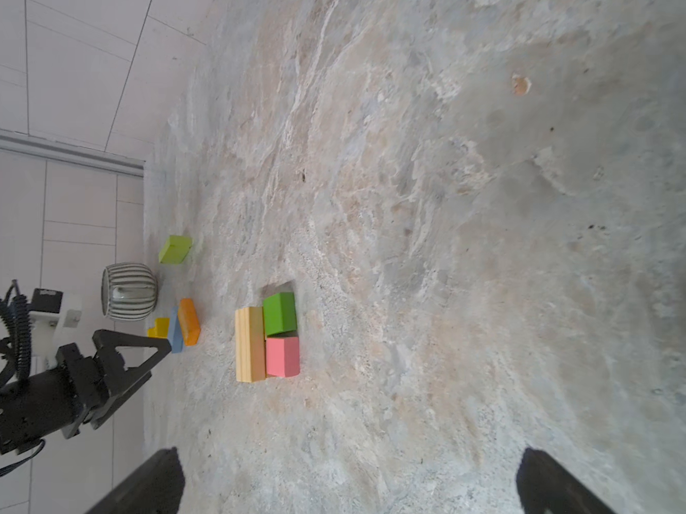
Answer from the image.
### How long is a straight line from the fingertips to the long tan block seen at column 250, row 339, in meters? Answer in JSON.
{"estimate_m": 0.219}

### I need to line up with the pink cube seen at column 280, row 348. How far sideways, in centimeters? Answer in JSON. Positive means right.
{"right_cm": -5.1}

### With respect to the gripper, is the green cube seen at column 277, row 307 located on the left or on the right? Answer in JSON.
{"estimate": "left"}

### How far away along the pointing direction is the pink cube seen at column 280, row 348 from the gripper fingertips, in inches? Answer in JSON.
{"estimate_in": 6.6}

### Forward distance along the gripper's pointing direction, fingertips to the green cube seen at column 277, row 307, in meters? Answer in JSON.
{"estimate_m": 0.186}

